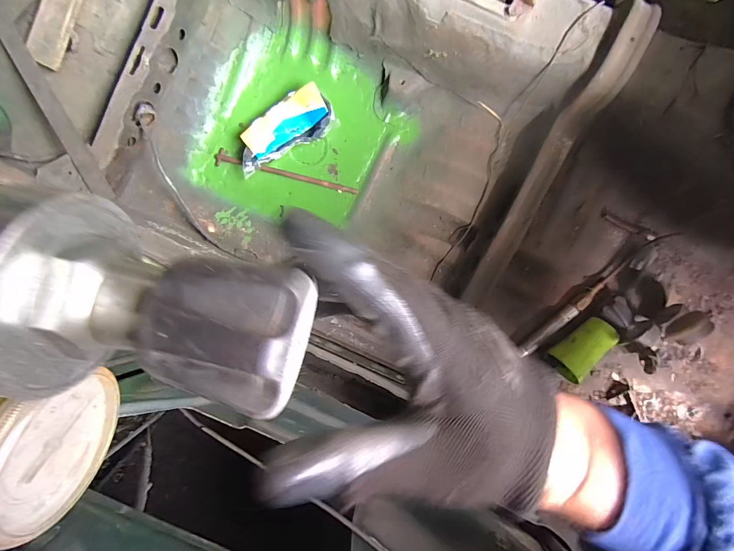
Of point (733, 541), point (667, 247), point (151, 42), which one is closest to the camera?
point (733, 541)

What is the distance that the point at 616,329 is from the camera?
2.228 ft

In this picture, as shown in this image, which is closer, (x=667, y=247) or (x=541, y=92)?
(x=541, y=92)

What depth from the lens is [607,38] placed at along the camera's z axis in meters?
0.540

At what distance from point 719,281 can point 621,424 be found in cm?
80.4

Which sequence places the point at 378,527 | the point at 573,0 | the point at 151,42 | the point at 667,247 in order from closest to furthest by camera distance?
the point at 378,527
the point at 573,0
the point at 151,42
the point at 667,247

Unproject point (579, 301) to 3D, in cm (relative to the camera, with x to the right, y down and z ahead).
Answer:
(42.7, 5.1, 70.2)

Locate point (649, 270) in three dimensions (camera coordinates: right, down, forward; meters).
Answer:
(0.579, -0.009, 0.716)

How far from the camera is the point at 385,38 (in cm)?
64.2

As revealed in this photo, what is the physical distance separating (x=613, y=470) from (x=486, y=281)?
1.573ft

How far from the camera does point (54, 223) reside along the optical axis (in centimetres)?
11.1

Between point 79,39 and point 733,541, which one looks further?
point 79,39

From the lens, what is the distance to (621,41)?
0.526 meters

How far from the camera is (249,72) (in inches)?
29.00

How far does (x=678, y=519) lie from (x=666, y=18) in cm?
82.8

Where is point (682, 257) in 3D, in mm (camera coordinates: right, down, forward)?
(649, -36, 720)

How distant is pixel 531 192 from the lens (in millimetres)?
629

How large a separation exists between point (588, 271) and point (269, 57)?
31.36 inches

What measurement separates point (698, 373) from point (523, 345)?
0.398 metres

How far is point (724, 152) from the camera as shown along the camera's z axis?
0.555m

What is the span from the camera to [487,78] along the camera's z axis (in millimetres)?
621

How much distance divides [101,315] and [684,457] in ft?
0.885

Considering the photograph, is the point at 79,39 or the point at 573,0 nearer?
the point at 573,0
